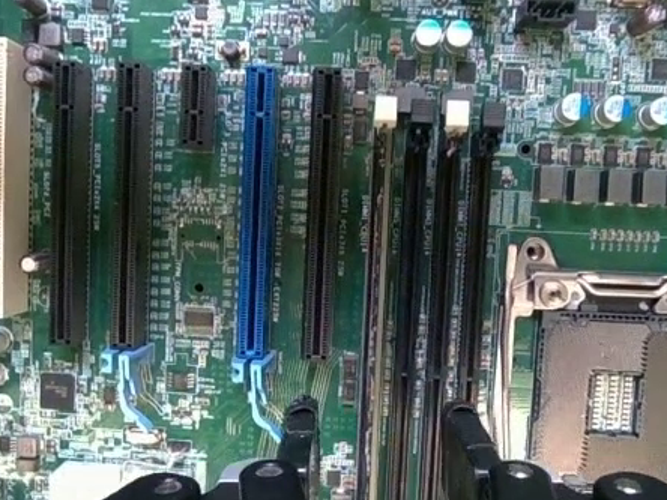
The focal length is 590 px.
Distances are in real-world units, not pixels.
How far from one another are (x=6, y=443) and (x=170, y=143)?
11.6cm

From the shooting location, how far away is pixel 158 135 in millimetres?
192

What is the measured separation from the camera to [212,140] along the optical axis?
0.189 m

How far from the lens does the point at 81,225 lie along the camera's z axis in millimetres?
191

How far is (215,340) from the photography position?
194 mm

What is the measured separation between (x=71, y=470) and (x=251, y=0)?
0.164 meters

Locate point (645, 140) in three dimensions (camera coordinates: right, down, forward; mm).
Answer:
(98, -34, 185)

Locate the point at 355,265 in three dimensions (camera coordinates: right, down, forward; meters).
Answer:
(0.007, 0.005, 0.191)

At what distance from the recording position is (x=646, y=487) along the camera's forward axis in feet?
0.332

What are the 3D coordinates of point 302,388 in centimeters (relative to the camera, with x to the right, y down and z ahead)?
(-1.0, 4.5, 19.3)

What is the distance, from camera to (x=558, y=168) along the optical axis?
182 mm

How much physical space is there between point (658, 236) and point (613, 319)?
3.0 cm

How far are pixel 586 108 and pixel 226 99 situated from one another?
0.112 m

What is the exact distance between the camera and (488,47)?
186 mm

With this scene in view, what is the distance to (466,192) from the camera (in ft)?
0.612

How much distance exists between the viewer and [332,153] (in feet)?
0.605

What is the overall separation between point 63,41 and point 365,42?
9.8 cm

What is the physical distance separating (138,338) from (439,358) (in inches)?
3.79
